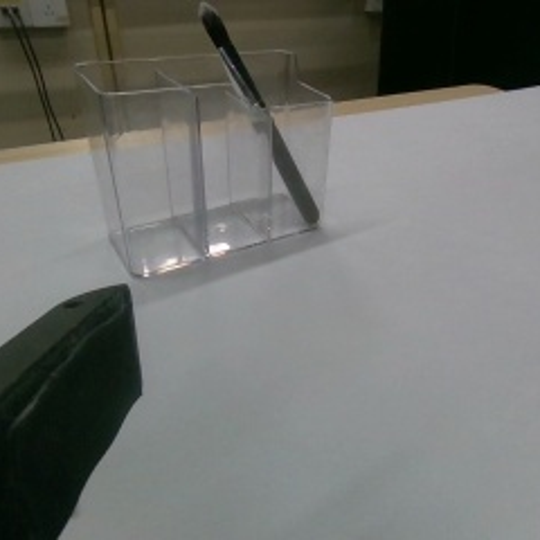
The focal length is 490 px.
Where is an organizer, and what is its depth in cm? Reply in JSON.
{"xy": [194, 194], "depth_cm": 26.0}
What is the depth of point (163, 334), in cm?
23.7
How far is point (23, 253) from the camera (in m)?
0.284
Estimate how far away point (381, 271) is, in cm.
29.3
